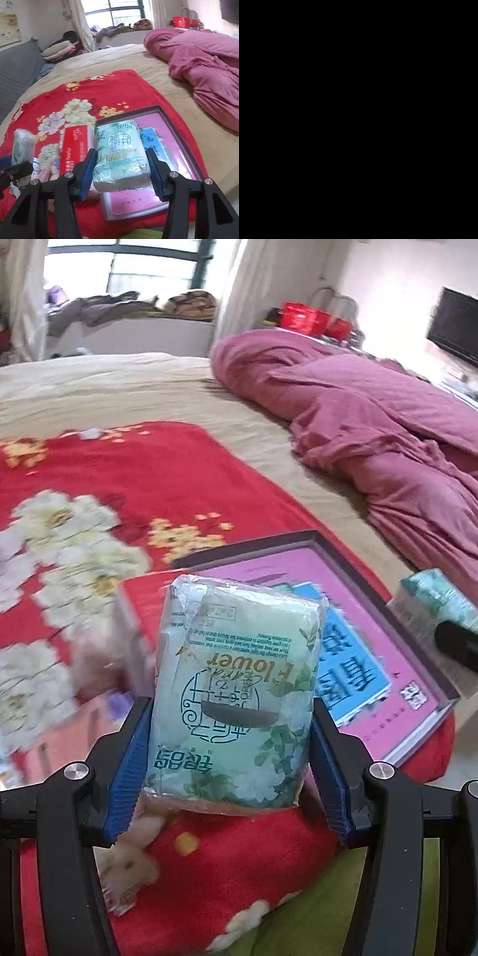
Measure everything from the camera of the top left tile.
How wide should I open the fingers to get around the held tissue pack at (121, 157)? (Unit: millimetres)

45 millimetres.

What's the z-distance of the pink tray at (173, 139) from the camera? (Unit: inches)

12.7 inches.

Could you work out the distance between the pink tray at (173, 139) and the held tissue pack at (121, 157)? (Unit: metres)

0.264 metres.

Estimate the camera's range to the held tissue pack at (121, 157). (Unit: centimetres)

10.5 centimetres.

